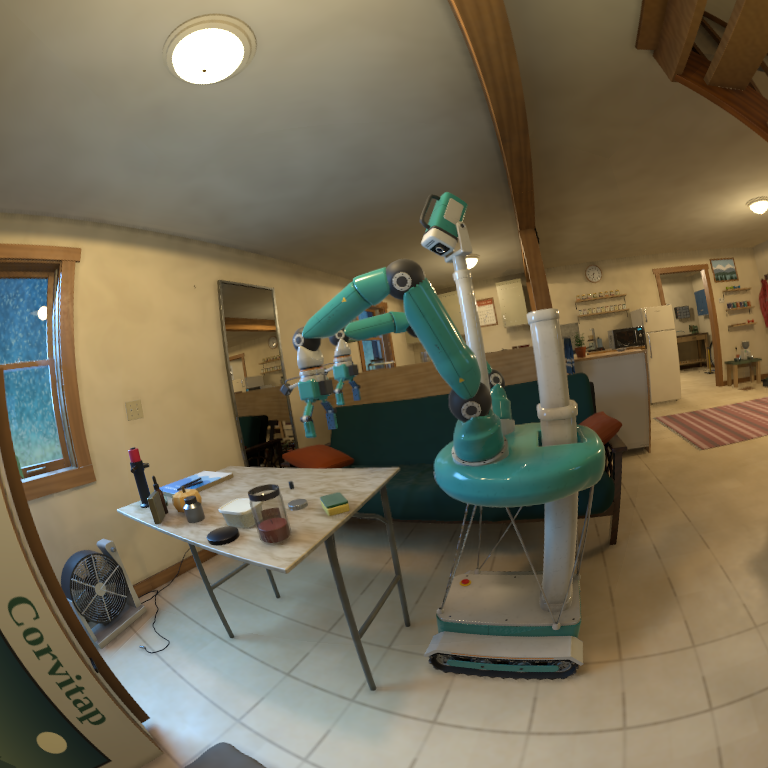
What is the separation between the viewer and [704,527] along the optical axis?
1110mm

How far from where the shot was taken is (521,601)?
958 mm

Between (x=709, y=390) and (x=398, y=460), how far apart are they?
5.472m

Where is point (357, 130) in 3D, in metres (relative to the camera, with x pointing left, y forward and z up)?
(0.136, 1.363, 1.302)

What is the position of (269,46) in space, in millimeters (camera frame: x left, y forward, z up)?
(416, 710, 1227)

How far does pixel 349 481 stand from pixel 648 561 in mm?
1522

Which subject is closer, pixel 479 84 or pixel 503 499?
pixel 503 499

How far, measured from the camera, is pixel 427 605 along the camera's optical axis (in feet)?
4.327

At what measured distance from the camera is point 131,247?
164.4 centimetres

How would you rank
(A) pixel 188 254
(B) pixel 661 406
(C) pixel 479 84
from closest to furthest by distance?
1. (C) pixel 479 84
2. (A) pixel 188 254
3. (B) pixel 661 406

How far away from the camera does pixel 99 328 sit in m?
1.458

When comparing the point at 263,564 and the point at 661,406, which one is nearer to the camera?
the point at 263,564

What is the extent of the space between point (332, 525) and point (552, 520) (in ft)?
2.106

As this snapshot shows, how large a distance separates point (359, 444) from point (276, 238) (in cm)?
183.5

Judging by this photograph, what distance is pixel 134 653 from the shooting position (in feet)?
2.904

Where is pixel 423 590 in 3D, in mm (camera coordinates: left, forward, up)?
(-198, 1444, -1037)

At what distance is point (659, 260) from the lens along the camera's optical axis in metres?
3.931

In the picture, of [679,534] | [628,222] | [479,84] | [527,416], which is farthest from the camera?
[628,222]

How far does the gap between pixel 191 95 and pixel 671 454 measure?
13.180ft

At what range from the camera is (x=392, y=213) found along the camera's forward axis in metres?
2.464

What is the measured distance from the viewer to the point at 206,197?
5.385 feet

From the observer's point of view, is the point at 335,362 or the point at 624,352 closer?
the point at 335,362

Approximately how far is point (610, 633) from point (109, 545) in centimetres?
235.2
